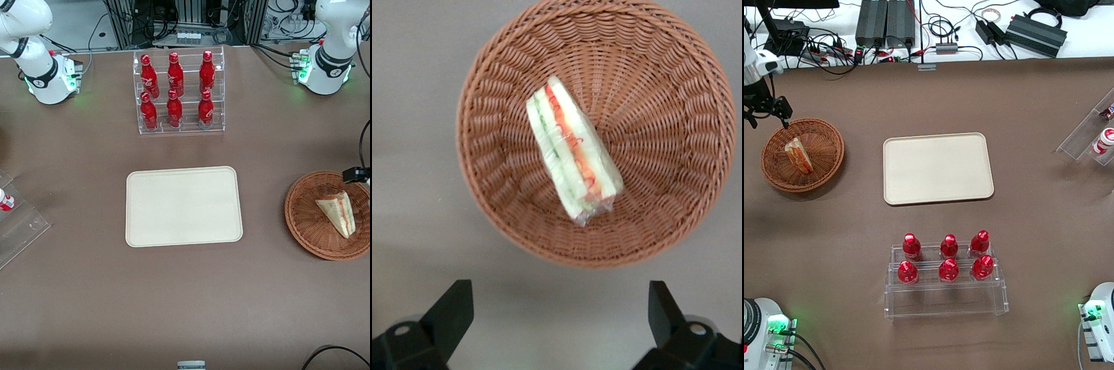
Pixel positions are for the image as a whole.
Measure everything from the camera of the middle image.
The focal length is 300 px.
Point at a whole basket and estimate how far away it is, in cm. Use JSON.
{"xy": [676, 153], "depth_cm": 35.5}
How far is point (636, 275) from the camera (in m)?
0.433
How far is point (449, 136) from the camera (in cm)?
36.9
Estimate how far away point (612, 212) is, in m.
0.387
